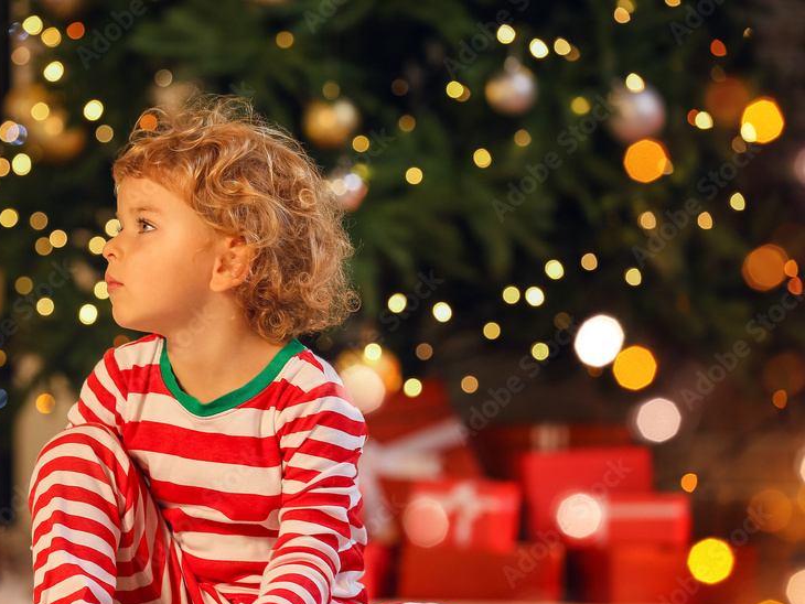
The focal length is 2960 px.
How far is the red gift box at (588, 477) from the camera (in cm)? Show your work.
Endpoints: (523, 488), (652, 488)
Physical size ≈ 21.1 cm
Size in pixels = 652 - 523 = 129 px
Distance from the camera = focal length · physical size / size in pixels = 2960 · 21.1 / 129 = 484.2 cm
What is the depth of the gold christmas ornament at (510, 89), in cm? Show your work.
Endpoints: (528, 69), (495, 109)
Physical size ≈ 8.3 cm
Size in pixels = √((528 - 495)² + (109 - 69)²) = 52 px
Distance from the camera = focal length · physical size / size in pixels = 2960 · 8.3 / 52 = 472.5 cm
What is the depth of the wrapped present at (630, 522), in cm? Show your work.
Endpoints: (554, 517), (690, 518)
Physical size ≈ 21.9 cm
Size in pixels = √((690 - 554)² + (518 - 517)²) = 136 px
Distance from the camera = focal length · physical size / size in pixels = 2960 · 21.9 / 136 = 476.6 cm
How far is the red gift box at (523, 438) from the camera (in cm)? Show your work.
Endpoints: (475, 450), (634, 442)
Physical size ≈ 26.7 cm
Size in pixels = √((634 - 475)² + (450 - 442)²) = 159 px
Distance from the camera = focal length · physical size / size in pixels = 2960 · 26.7 / 159 = 497.1 cm
